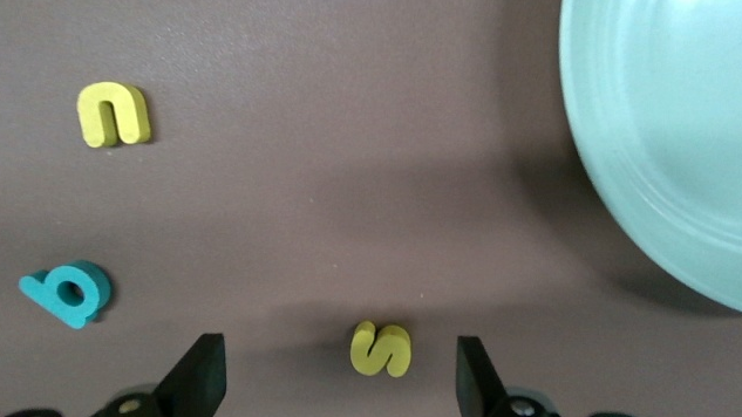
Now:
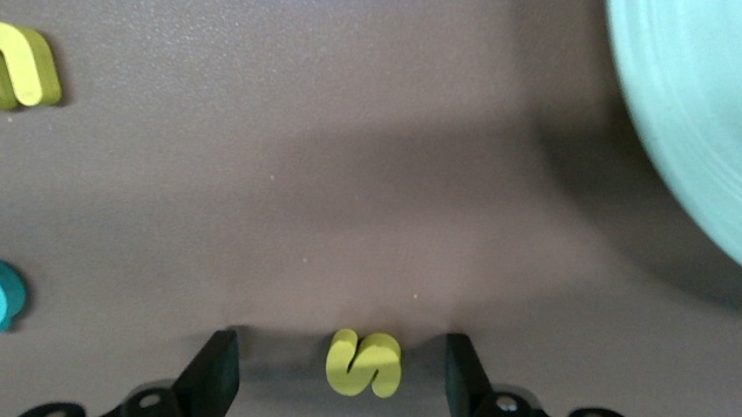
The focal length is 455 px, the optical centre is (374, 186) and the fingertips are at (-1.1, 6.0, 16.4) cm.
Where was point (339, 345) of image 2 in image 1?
[361, 334]
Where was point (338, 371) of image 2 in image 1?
[359, 355]
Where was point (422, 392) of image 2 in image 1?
[428, 373]
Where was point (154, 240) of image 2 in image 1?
[216, 249]
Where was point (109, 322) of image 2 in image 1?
[175, 315]
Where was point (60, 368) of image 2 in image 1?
[133, 352]
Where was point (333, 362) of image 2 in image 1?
[356, 348]
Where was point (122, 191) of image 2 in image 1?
[192, 210]
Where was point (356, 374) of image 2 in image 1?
[375, 357]
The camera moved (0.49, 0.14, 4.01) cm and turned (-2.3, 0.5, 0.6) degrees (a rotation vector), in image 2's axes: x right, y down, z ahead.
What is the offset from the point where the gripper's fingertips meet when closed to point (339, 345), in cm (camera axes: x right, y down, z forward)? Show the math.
Same point in image 1: (361, 334)
Lens distortion: small
Without the rotation = (361, 334) rotated by (2.3, -0.5, -0.6) degrees = (359, 314)
Parallax in y = 314 - 345 = -31 px
Pixels from centre = 314 - 186 = 128 px
Depth = (focal length × move down - pixels from centre × move ahead) / parallax = (455 × 0.14 - 128 × 4.01) / (-31) = (63.7 - 513.28) / (-31) = -449.58 / (-31) = 14.5 cm
Right of the camera = (x - centre x) × depth / focal length = (339 - 374) × 14.5 / 455 = -1.1 cm
Down from the camera = (y - centre y) × depth / focal length = (345 - 186) × 14.5 / 455 = 5.1 cm
Offset = (right, down, depth) - fingertips = (-1.1, 5.1, 14.5) - (-1.1, 6.0, 16.4) = (0.0, -0.9, -1.9) cm
If I closed now, would that point be between the fingertips? maybe
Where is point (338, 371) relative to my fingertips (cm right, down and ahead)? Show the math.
Same point in image 1: (359, 355)
Lens distortion: small
Without the rotation = (359, 355) rotated by (2.3, -0.5, -0.6) degrees = (357, 335)
Parallax in y = 335 - 371 = -36 px
Pixels from centre = 335 - 186 = 149 px
Depth = (focal length × move down - pixels from centre × move ahead) / parallax = (455 × 0.14 - 149 × 4.01) / (-36) = (63.7 - 597.49) / (-36) = -533.79 / (-36) = 14.8 cm
Right of the camera = (x - centre x) × depth / focal length = (338 - 374) × 14.8 / 455 = -1.2 cm
Down from the camera = (y - centre y) × depth / focal length = (371 - 186) × 14.8 / 455 = 6.0 cm
Offset = (right, down, depth) - fingertips = (-1.2, 6.0, 14.8) - (-1.1, 6.0, 16.4) = (-0.1, 0.0, -1.6) cm
If I closed now, would that point be between the fingertips? yes
